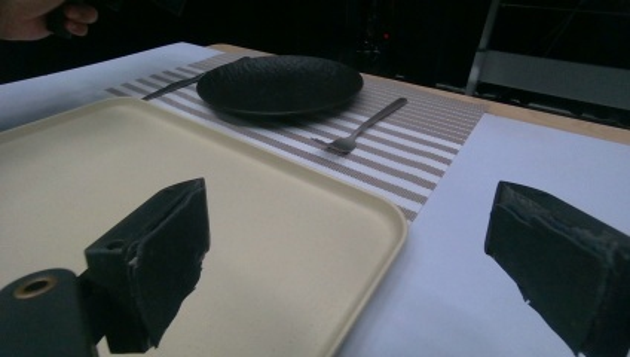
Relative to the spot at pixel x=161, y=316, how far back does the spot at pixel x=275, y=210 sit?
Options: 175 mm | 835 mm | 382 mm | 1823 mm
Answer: 175 mm
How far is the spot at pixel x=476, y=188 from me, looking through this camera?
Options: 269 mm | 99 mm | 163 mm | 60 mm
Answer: 269 mm
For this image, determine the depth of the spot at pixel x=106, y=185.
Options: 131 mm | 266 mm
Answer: 266 mm
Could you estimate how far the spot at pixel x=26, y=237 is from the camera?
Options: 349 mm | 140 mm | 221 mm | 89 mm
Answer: 221 mm
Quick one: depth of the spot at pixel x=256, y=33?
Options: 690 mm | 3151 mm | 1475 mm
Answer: 1475 mm
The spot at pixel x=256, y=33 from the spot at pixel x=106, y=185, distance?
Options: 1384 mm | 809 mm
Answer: 1384 mm
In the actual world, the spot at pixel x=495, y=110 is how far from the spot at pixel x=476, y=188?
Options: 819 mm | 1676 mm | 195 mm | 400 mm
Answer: 195 mm
